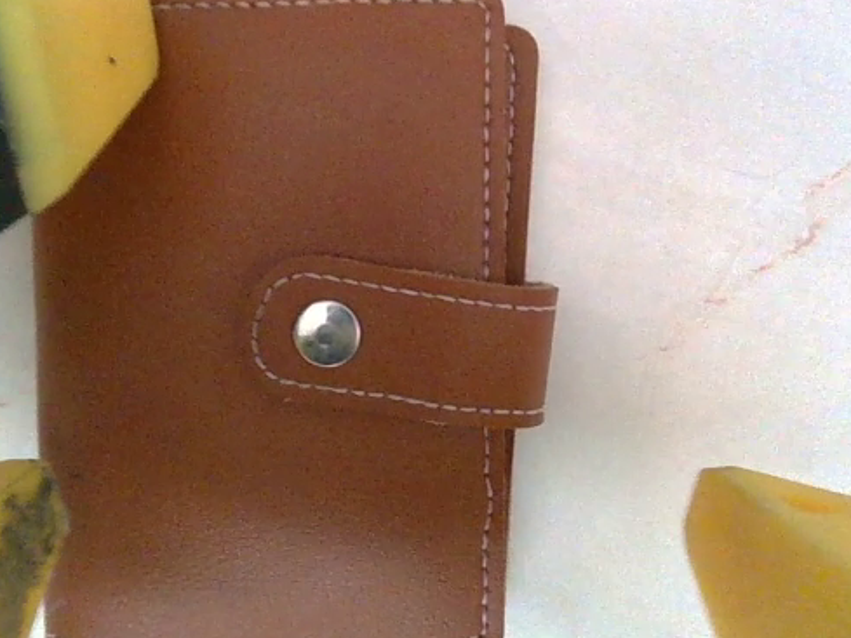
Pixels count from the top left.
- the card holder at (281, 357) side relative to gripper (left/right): left
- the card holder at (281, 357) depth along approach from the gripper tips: 14 mm
